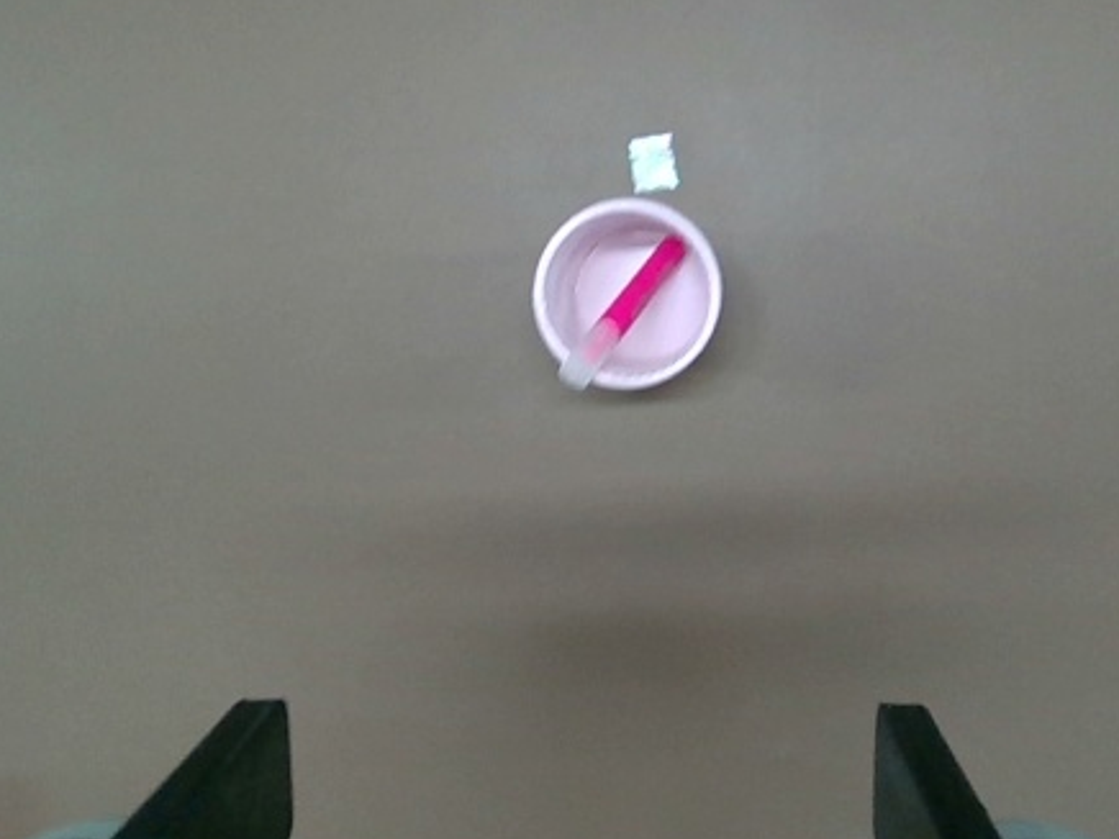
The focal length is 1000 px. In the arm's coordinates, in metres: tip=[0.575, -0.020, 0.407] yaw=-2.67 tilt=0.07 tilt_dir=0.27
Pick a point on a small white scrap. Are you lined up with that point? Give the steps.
Small white scrap: at (655, 160)
Where the gripper would land: (684, 404)
Error right in the image: about -0.014 m
Error up in the image: about 0.140 m
Image right, in the arm's axes = (cos(yaw), sin(yaw)) = (cos(-2.67), sin(-2.67)) = (-0.891, -0.454)
Image up, in the arm's axes = (-sin(yaw), cos(yaw)) = (0.454, -0.891)
Move = error right * image right + error up * image up = -0.014 * (-0.891, -0.454) + 0.140 * (0.454, -0.891) = (0.076, -0.118) m
New position = tip + move = (0.575, -0.020) + (0.076, -0.118) = (0.651, -0.138) m
Length of the move = sqrt(0.076^2 + (-0.118)^2) = 0.140 m
Lined up (within 0.02 m)? 0.140 >= 0.02, so no
